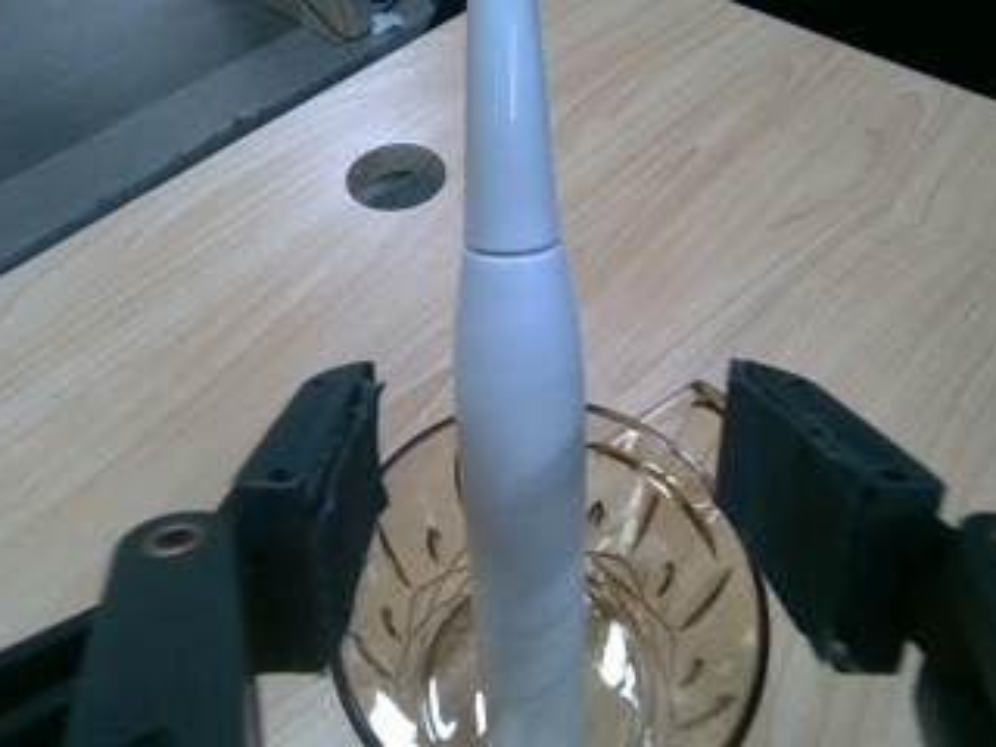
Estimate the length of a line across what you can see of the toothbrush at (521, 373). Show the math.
True span ~ 1.9 cm
Edges: (455, 373), (580, 373)
Span in pixels = 580 - 455 = 125 px
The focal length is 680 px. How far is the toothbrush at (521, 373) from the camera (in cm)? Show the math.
Depth = focal length * true span / span in pixels = 680 * 1.9 / 125 = 10.3 cm
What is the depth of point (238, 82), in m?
1.411
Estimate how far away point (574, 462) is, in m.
0.101
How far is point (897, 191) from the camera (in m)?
0.311
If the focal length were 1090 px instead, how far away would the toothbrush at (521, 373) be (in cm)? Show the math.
Depth = focal length * true span / span in pixels = 1090 * 1.9 / 125 = 16.6 cm
